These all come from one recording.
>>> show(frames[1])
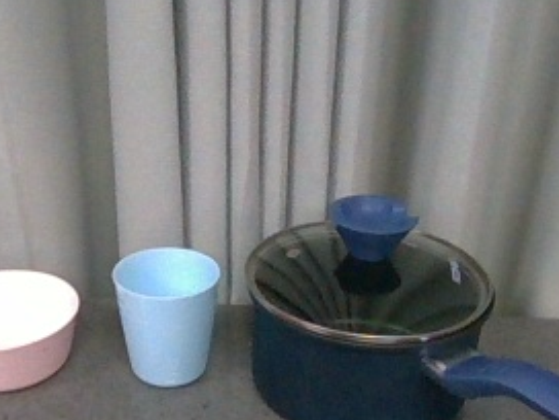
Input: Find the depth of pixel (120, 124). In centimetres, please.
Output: 61.9 centimetres.
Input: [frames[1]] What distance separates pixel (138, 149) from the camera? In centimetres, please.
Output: 62.1 centimetres.
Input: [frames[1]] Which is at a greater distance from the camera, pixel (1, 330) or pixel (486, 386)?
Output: Pixel (1, 330).
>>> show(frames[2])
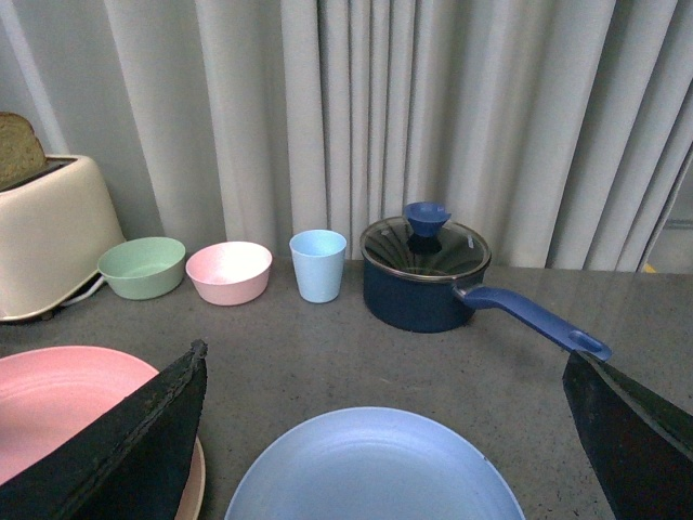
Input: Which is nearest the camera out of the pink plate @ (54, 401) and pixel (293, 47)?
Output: The pink plate @ (54, 401).
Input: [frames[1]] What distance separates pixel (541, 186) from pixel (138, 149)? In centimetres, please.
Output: 31.9 centimetres.
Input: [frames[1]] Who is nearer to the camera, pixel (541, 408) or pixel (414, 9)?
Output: Pixel (541, 408).
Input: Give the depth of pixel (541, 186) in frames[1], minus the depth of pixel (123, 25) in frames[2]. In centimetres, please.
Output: 15.1 centimetres.
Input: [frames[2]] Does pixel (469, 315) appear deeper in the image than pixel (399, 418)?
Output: Yes.
